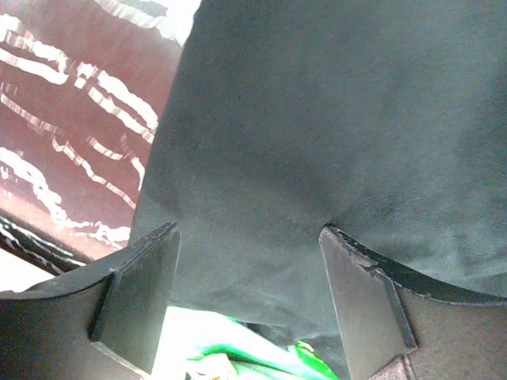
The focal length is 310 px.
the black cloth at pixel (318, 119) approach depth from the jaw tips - 1.0 centimeters
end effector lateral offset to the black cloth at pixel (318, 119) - 2.4 centimeters right
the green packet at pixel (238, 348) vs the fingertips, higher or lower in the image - lower
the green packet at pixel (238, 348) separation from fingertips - 18.9 centimeters
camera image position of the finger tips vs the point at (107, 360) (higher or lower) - higher
